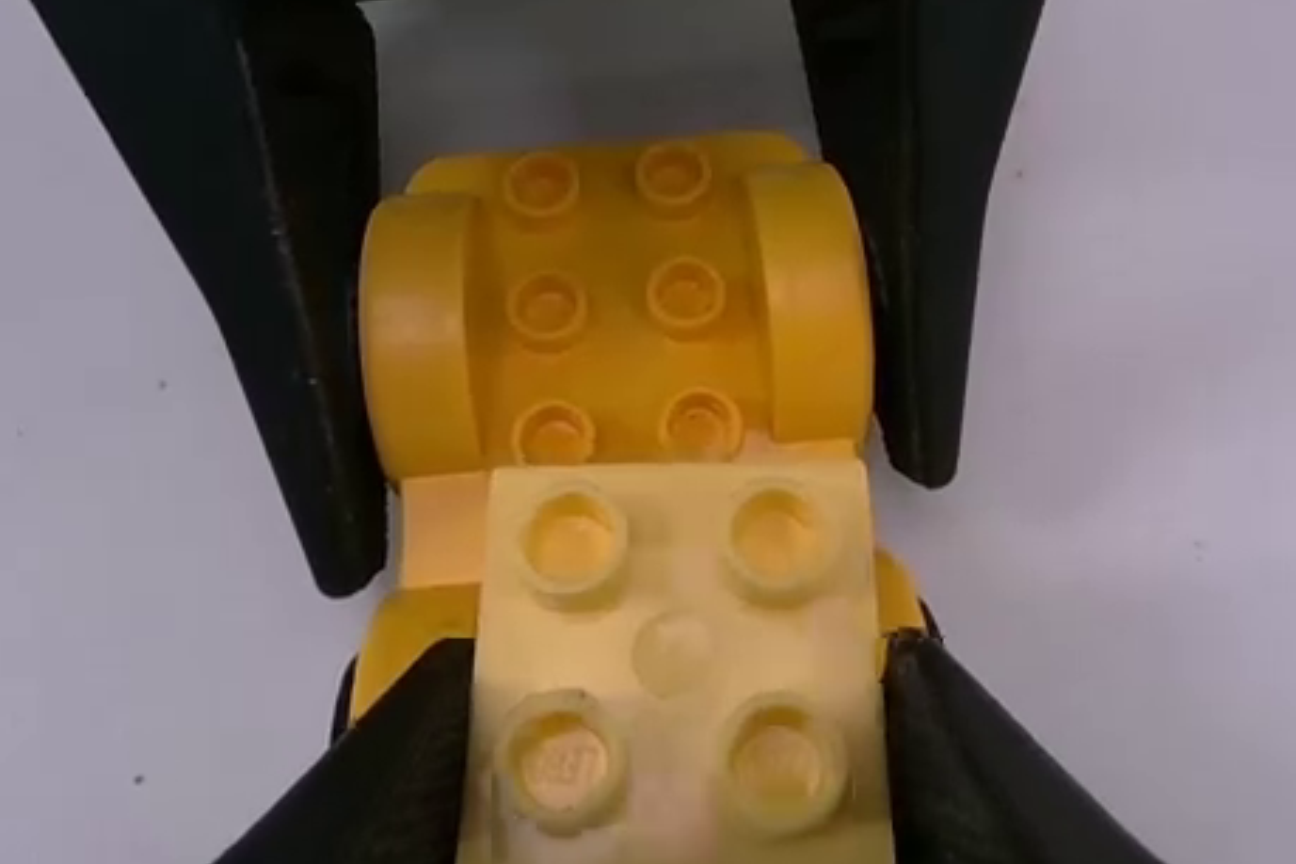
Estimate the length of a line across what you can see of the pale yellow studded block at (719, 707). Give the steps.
True size: about 3.2 cm
Opposite edges: (475, 707), (879, 707)
Apparent size = 879 - 475 = 404 px
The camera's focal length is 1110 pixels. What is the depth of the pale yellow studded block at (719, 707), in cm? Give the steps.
Depth = focal length * true size / apparent size = 1110 * 3.2 / 404 = 8.8 cm
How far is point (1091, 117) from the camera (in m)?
0.165
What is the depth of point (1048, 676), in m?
0.133
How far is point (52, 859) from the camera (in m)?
0.125
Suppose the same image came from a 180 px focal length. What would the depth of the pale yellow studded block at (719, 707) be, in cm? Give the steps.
Depth = focal length * true size / apparent size = 180 * 3.2 / 404 = 1.4 cm
